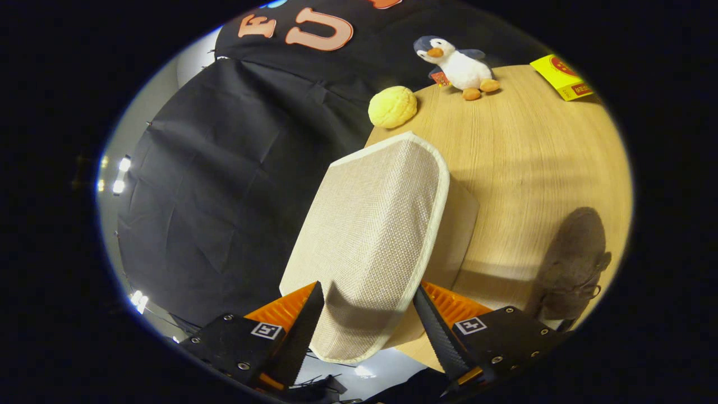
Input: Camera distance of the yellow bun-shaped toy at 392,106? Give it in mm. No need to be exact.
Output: 459 mm, roughly.
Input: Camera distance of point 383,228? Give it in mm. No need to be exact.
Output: 129 mm, roughly.
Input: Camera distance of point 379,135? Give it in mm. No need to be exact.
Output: 676 mm, roughly.
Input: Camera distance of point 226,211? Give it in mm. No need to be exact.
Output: 672 mm, roughly.
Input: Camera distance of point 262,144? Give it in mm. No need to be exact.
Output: 735 mm, roughly.
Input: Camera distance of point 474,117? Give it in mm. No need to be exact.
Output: 331 mm, roughly.
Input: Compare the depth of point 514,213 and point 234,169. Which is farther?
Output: Farther: point 234,169
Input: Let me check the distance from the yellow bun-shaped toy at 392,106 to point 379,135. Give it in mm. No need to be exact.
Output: Roughly 219 mm in a straight line.
